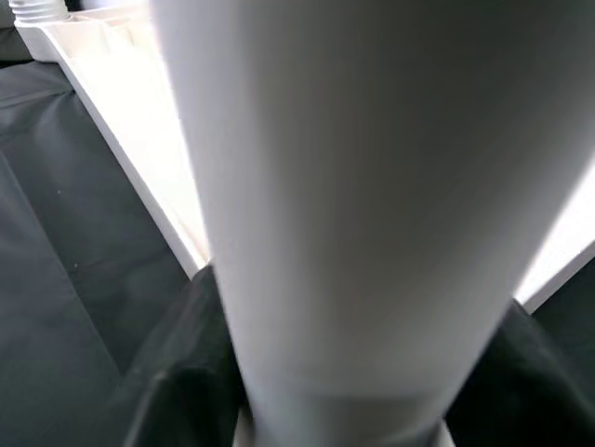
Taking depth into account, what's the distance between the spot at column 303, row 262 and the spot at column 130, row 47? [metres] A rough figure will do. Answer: 0.40
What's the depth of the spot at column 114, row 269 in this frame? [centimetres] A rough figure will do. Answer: 20
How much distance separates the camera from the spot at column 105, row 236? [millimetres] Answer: 215
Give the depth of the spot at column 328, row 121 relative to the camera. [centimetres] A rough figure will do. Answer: 4
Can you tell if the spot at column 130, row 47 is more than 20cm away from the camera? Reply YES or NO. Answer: YES.
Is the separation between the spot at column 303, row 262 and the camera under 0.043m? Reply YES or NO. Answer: NO.
